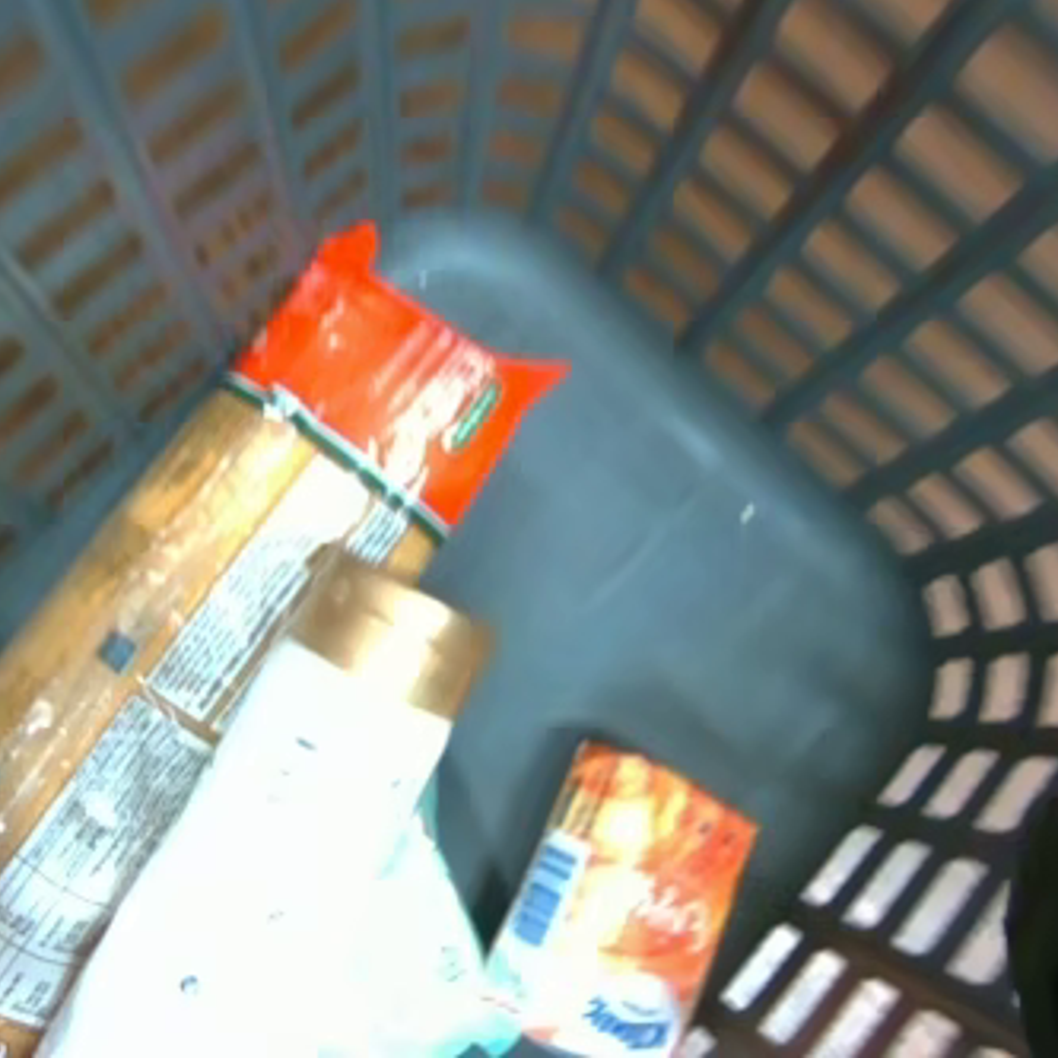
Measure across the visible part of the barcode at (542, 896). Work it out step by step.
Real size ≈ 2.5 cm
Endpoints: (524, 939), (563, 849)
Size in pixels = sqrt((563 - 524)^2 + (939 - 849)^2) = 98 px
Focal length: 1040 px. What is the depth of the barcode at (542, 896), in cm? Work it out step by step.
Distance from the camera = focal length * real size / size in pixels = 1040 * 2.5 / 98 = 26.5 cm
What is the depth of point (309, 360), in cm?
28.6
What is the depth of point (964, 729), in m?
0.287
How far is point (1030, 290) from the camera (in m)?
0.218
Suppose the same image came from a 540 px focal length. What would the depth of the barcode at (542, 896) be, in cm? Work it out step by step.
Distance from the camera = focal length * real size / size in pixels = 540 * 2.5 / 98 = 13.8 cm
